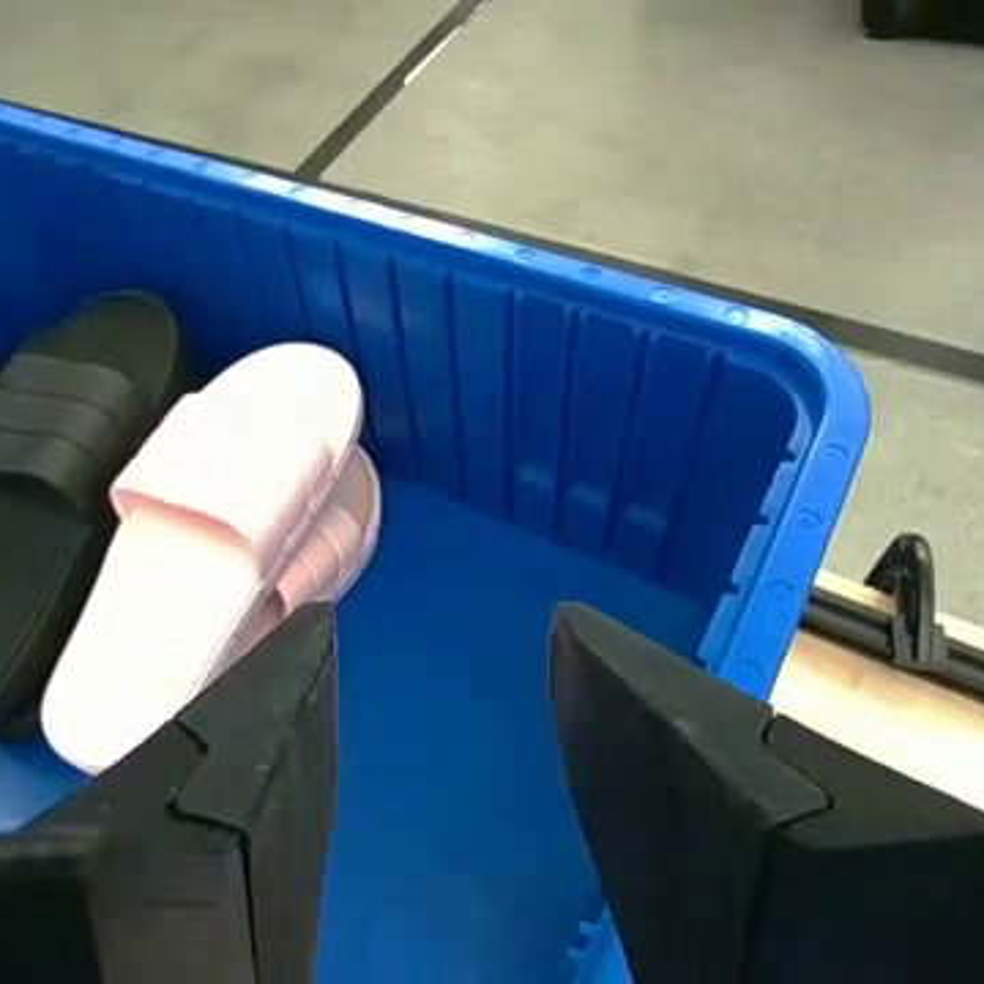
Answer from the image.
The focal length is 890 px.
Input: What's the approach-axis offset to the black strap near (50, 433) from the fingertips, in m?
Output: about 0.358 m
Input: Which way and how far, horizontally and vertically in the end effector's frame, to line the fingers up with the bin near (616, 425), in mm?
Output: right: 107 mm and down: 71 mm
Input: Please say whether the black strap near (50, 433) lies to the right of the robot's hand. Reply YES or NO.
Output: NO
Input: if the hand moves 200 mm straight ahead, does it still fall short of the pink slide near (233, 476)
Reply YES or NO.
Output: YES
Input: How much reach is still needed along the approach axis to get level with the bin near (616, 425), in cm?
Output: about 32.7 cm
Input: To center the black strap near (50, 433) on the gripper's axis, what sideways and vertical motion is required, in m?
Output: left: 0.185 m and down: 0.086 m
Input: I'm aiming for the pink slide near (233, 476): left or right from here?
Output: left
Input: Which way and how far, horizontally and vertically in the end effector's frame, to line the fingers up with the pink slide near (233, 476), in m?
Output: left: 0.084 m and down: 0.100 m
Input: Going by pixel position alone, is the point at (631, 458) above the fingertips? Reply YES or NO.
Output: YES
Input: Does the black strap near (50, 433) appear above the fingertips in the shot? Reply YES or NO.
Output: YES
